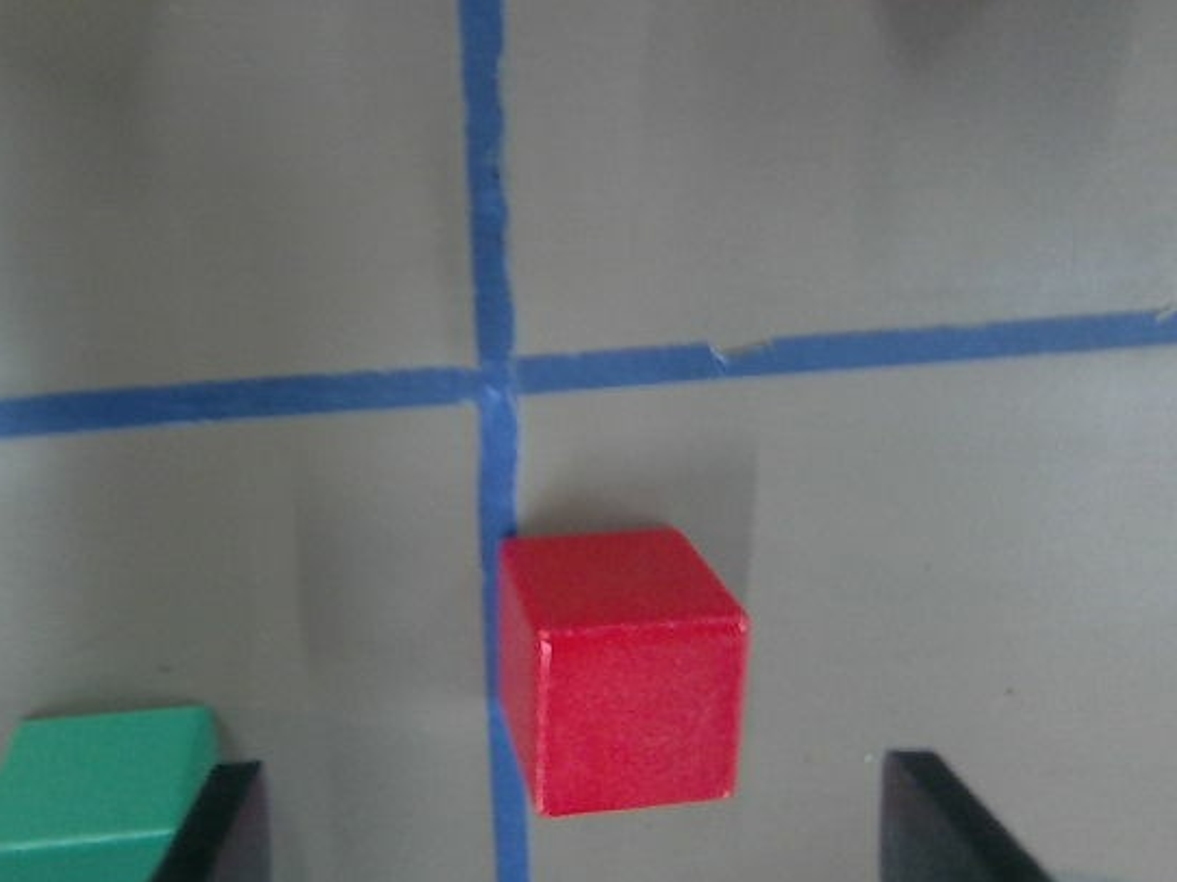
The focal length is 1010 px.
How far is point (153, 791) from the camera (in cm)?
23.0
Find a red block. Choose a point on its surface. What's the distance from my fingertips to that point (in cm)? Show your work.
Where the fingertips would meet: at (566, 780), depth ≈ 16.0 cm
Red block: at (624, 637), depth ≈ 21.9 cm
Forward = object depth − fingertip depth = 21.9 − 16.0 = 5.9 cm
Right of the fingertips ≈ 1.7 cm
Down from the fingertips ≈ -1.0 cm
Total distance = √(forward² + right² + down²) = √(5.9² + 1.7² + (-1.0)²) = 6.2 cm
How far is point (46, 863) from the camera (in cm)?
21.5
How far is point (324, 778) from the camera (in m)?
0.28
